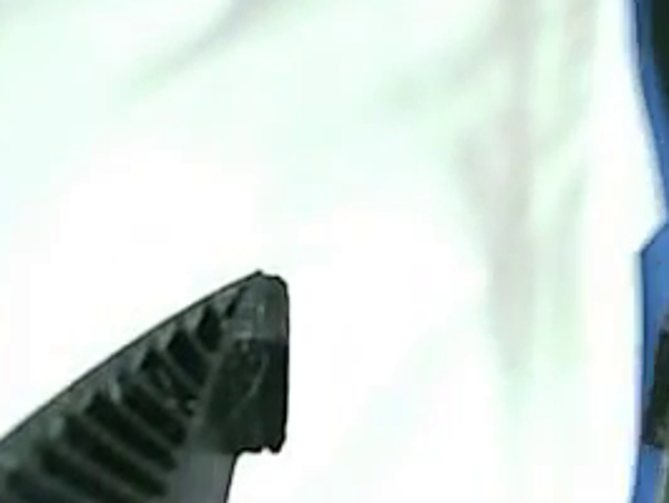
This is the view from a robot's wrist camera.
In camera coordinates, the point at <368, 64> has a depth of 272 mm.
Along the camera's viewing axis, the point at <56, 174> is 248 mm out.
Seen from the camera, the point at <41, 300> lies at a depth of 245 mm.
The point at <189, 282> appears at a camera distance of 254 mm.
